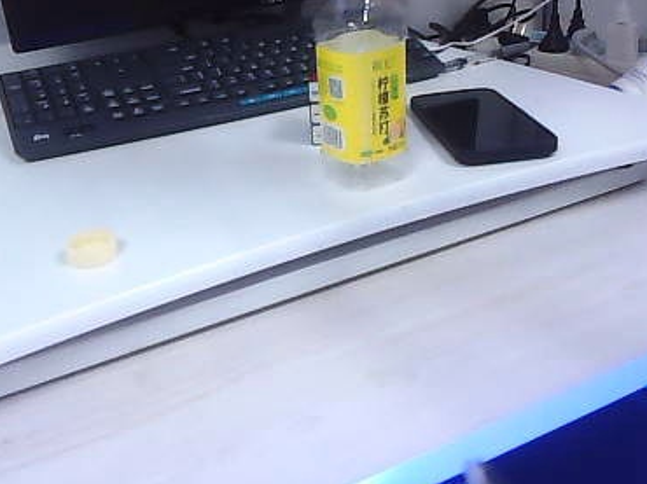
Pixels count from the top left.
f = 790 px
Weighing point (445, 268) against point (97, 254) for camera distance, the nearer is point (97, 254).
From the viewpoint of this photo, point (436, 364) is 50 cm away.
Point (280, 58) sits 82 cm from the camera.
Point (362, 341) has a depth from the camera of 53 cm.
Point (551, 28) is farther from the camera than point (488, 131) by 33 cm.
Between point (445, 268) and point (551, 28), the distance is 51 cm.
